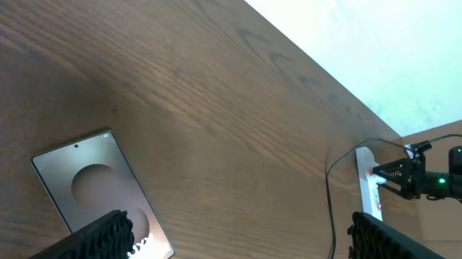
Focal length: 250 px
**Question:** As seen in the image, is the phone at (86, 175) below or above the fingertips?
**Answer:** above

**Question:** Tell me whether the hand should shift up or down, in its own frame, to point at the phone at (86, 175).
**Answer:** down

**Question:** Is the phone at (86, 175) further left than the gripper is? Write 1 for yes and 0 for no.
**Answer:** 1

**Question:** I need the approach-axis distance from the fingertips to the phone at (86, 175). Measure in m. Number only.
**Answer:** 0.139

